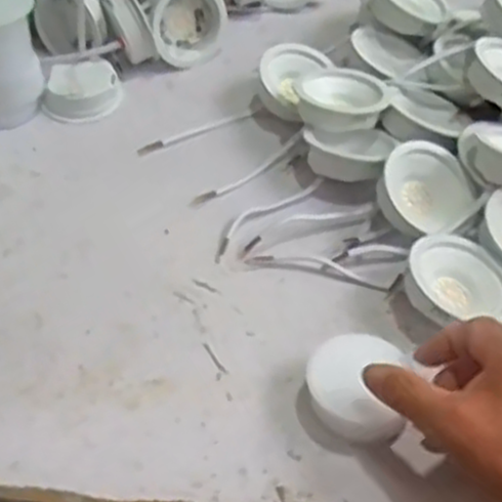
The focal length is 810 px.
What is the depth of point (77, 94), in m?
0.68
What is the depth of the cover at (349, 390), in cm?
47.0
